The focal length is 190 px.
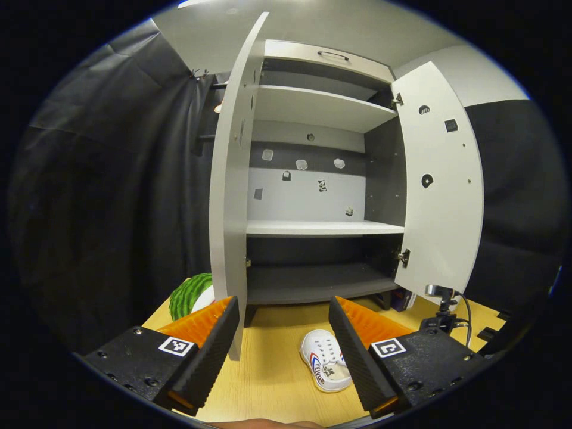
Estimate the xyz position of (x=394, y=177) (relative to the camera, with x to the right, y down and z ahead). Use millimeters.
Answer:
(355, -139, 540)

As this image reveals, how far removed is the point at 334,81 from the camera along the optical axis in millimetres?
535

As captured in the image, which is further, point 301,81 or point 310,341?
point 301,81

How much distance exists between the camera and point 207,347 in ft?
0.224

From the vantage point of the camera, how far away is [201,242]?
80.6 centimetres

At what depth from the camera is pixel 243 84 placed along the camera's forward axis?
17.6 centimetres

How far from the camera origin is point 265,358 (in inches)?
13.01

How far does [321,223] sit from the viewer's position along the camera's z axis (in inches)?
23.38

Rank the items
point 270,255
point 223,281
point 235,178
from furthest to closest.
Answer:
point 270,255, point 235,178, point 223,281

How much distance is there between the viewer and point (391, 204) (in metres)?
0.556

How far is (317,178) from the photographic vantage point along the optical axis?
70.7 cm

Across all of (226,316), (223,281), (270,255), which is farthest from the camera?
(270,255)

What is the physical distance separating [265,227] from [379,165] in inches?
19.64

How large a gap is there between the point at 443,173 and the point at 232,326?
516 millimetres

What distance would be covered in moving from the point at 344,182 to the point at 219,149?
639mm

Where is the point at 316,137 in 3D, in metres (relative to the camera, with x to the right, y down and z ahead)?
(0.118, -0.343, 0.691)

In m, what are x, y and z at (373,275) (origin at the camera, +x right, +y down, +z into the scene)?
(0.282, 0.223, 0.541)

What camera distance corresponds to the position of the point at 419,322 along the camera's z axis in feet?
1.359

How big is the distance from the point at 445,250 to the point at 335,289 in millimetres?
313

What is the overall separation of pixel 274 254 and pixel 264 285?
20.1cm

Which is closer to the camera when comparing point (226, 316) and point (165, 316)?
point (226, 316)

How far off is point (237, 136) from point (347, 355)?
9.89 inches
